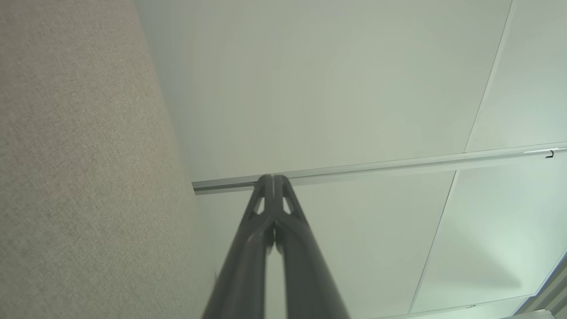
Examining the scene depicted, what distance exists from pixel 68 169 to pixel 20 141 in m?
0.041

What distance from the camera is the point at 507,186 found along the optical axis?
0.645m

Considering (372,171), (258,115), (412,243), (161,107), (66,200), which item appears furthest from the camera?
(412,243)

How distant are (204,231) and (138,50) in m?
0.381

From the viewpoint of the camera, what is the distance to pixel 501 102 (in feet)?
1.813

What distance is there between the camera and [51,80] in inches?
6.72

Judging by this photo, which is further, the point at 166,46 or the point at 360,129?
the point at 360,129

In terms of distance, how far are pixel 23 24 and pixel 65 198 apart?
4.94 inches

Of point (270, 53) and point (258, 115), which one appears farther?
point (258, 115)

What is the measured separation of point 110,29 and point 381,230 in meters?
0.773

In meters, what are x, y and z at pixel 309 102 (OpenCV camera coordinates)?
(0.048, -0.105, 0.459)

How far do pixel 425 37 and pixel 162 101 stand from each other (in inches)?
19.13

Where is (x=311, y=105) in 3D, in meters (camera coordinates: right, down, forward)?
(0.053, -0.101, 0.462)

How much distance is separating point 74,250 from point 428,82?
0.611 meters

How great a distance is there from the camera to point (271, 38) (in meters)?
0.402

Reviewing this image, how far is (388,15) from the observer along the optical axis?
40.8 cm

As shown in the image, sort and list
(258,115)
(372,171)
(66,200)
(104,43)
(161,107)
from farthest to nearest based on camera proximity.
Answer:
(372,171), (258,115), (161,107), (104,43), (66,200)

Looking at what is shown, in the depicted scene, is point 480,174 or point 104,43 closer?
point 104,43

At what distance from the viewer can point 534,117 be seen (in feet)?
1.809

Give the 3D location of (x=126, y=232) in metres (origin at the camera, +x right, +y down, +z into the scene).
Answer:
(-0.160, 0.074, 0.247)

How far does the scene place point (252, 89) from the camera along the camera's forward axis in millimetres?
461

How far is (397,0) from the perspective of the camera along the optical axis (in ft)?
1.321

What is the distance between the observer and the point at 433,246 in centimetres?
79.4
